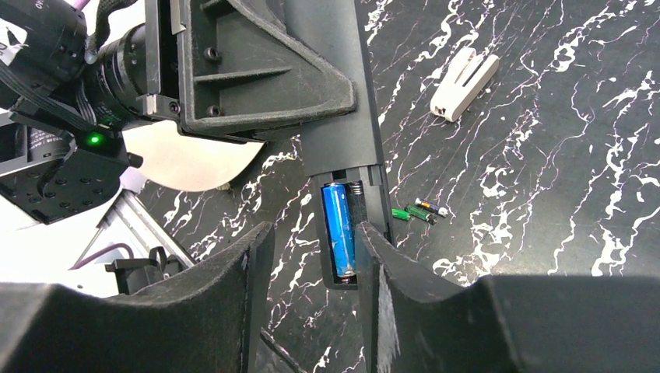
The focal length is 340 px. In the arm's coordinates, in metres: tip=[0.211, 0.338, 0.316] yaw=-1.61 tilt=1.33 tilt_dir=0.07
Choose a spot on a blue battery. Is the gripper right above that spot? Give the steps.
Blue battery: at (335, 201)
Spot straight below the gripper: (322, 235)
Offset right in the image ≈ 0.011 m
Offset up in the image ≈ 0.012 m
Image right, in the arm's axes = (cos(yaw), sin(yaw)) = (cos(-1.61), sin(-1.61)) = (-0.039, -0.999)
Image up, in the arm's axes = (-sin(yaw), cos(yaw)) = (0.999, -0.039)
Move = offset right × image right + offset up × image up = 0.011 × (-0.039, -0.999) + 0.012 × (0.999, -0.039) = (0.012, -0.011) m
New position = tip + move = (0.211, 0.338) + (0.012, -0.011) = (0.223, 0.327) m
Length of the move = √(0.012² + (-0.011)²) = 0.016 m
Lined up (within 0.02 m)? 0.016 < 0.02, so yes
